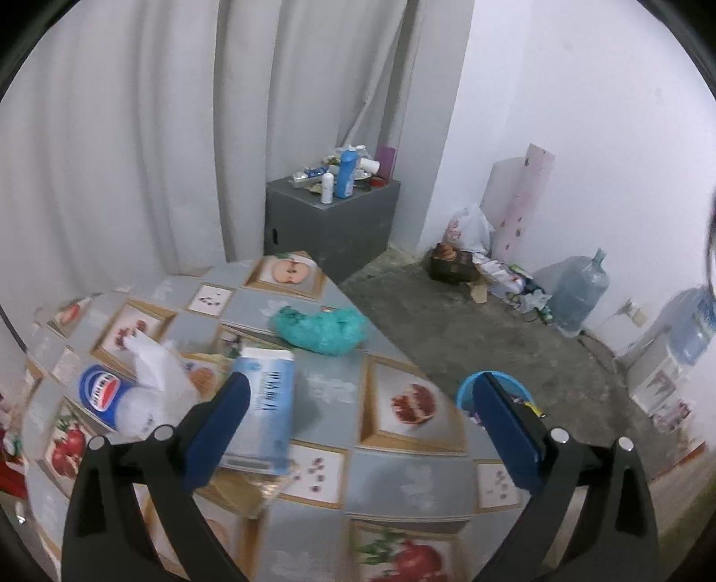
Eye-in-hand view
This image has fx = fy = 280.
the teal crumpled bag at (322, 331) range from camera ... 13 inches
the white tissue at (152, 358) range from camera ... 10 inches
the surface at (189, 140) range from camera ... 27 inches
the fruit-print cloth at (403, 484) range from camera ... 9 inches
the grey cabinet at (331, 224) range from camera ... 37 inches
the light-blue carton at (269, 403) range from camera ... 9 inches
